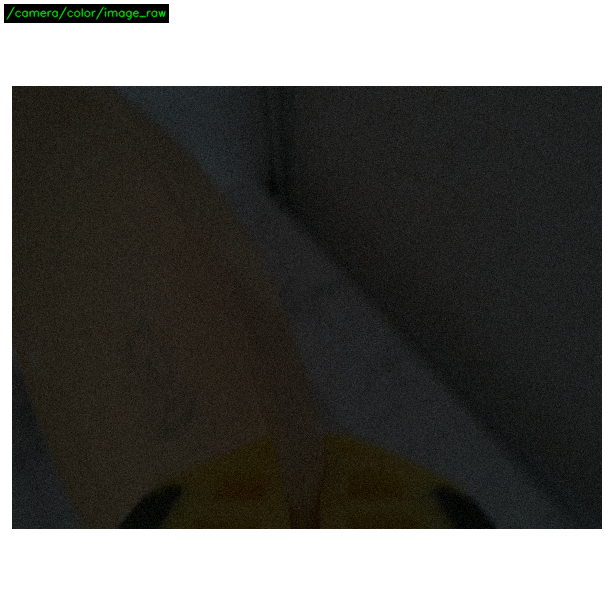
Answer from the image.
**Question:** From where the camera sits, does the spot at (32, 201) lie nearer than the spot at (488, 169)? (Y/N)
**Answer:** Y

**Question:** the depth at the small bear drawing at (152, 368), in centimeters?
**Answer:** 13.9 centimetres

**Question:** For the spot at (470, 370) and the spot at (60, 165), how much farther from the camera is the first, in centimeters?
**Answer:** 31.5 centimetres

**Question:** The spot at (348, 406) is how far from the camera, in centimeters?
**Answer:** 40.4 centimetres

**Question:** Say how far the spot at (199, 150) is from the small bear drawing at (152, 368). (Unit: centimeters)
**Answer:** 41.0 centimetres

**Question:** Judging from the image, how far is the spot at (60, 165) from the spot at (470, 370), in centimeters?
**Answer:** 44.0 centimetres

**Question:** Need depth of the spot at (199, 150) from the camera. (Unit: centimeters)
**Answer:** 46.9 centimetres

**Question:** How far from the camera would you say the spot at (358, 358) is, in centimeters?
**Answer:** 43.0 centimetres

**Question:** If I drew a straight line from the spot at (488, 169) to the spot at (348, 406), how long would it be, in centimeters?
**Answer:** 26.7 centimetres

